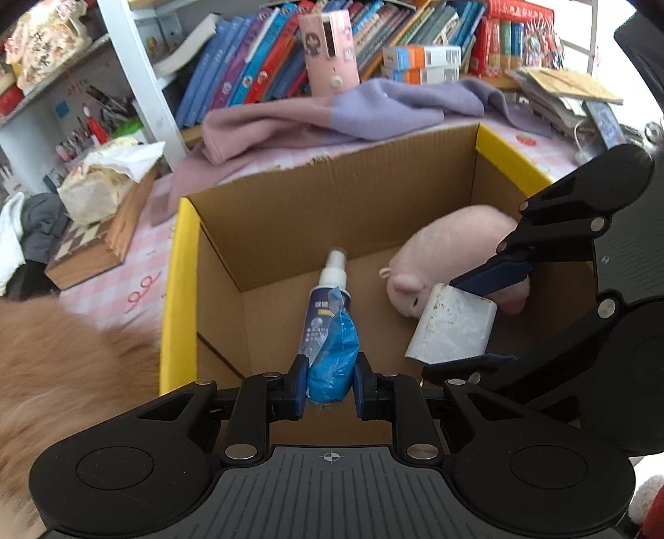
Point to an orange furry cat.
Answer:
(62, 373)

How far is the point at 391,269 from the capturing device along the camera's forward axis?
0.724 ft

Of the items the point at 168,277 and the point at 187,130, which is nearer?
the point at 168,277

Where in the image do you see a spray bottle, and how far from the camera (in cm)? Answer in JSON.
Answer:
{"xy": [325, 288], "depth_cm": 23.5}

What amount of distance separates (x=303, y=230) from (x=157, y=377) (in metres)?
0.174

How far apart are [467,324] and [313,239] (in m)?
0.144

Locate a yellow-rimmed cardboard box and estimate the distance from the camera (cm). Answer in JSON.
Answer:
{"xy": [179, 265], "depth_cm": 15.9}

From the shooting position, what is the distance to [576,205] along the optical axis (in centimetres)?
10.5

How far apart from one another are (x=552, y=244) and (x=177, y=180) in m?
0.427

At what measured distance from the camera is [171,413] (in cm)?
7.7

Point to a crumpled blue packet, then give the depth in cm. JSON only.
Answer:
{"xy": [332, 357], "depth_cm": 13.6}

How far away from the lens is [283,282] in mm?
285

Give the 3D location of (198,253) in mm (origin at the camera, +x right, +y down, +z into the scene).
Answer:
(-91, -22, 193)

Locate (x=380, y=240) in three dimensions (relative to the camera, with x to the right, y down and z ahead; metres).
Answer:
(0.042, -0.041, 0.274)

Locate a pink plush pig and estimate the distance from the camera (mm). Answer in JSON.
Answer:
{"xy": [452, 241], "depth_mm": 188}

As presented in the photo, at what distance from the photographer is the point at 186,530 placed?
3.5 cm

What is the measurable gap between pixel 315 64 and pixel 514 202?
0.399 meters

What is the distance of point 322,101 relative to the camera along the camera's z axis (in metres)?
0.392

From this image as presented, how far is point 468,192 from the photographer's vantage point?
250 millimetres

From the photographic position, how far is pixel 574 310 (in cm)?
15.6

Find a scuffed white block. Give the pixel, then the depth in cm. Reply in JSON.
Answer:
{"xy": [452, 328], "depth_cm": 16.4}

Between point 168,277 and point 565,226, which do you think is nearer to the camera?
point 565,226

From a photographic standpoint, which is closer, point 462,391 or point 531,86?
point 462,391
